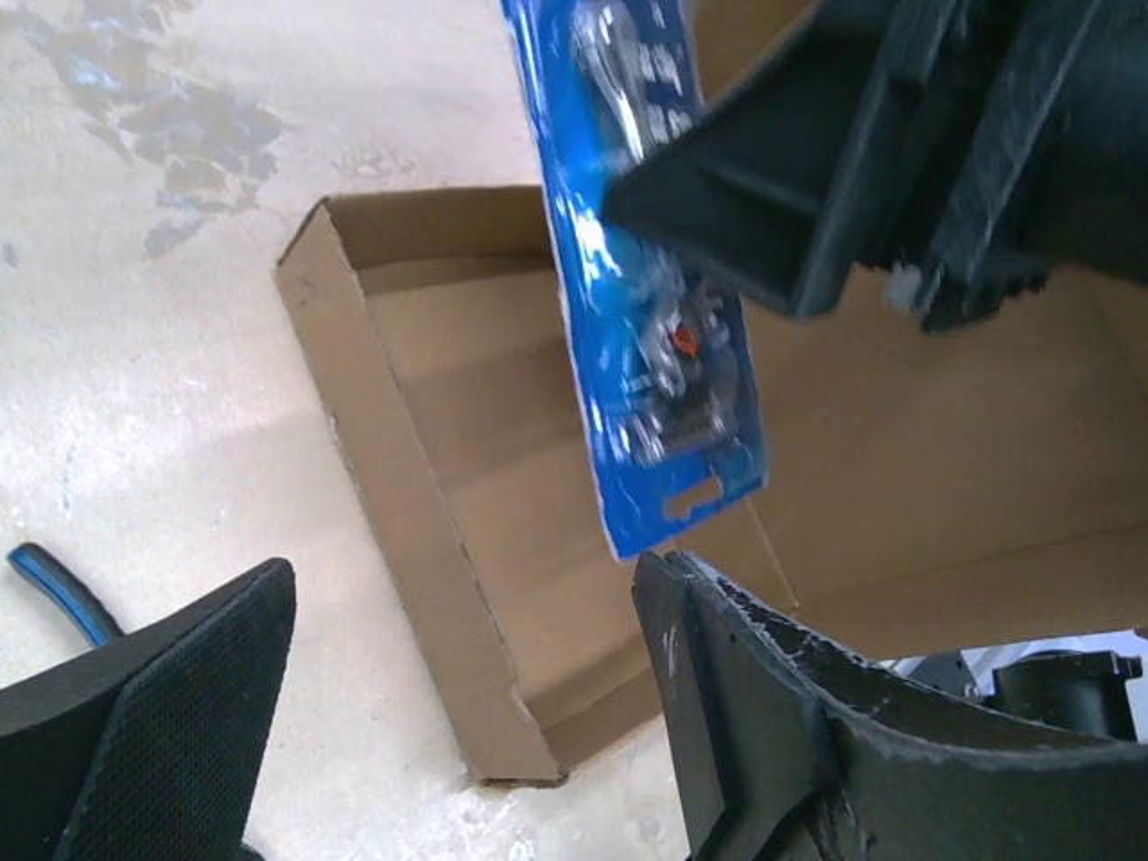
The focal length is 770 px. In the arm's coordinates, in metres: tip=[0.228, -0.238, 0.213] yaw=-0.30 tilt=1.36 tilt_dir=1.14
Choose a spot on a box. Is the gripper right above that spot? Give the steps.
Box: at (1010, 456)
Going straight down, the gripper lands at: (238, 701)
Error right in the image ≈ 0.233 m
Error up in the image ≈ 0.083 m
Image right, in the arm's axes = (cos(yaw), sin(yaw)) = (cos(-0.30), sin(-0.30)) = (0.955, -0.296)
Image up, in the arm's axes = (-sin(yaw), cos(yaw)) = (0.296, 0.955)
Move = error right × image right + error up × image up = 0.233 × (0.955, -0.296) + 0.083 × (0.296, 0.955) = (0.247, 0.010) m
Target = tip + move = (0.228, -0.238) + (0.247, 0.010) = (0.475, -0.228) m
Length of the move = √(0.247² + 0.010²) = 0.247 m
Lined up (within 0.02 m)? 0.247 ≥ 0.02, so no
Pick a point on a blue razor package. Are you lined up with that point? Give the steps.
Blue razor package: at (603, 49)
Going straight down, the gripper lands at: (238, 701)
Error right in the image ≈ 0.034 m
Error up in the image ≈ 0.165 m
Image right, in the arm's axes = (cos(yaw), sin(yaw)) = (cos(-0.30), sin(-0.30)) = (0.955, -0.296)
Image up, in the arm's axes = (-sin(yaw), cos(yaw)) = (0.296, 0.955)
Move = error right × image right + error up × image up = 0.034 × (0.955, -0.296) + 0.165 × (0.296, 0.955) = (0.081, 0.148) m
Target = tip + move = (0.228, -0.238) + (0.081, 0.148) = (0.309, -0.090) m
Length of the move = √(0.081² + 0.148²) = 0.169 m
Lined up (within 0.02 m)? 0.169 ≥ 0.02, so no
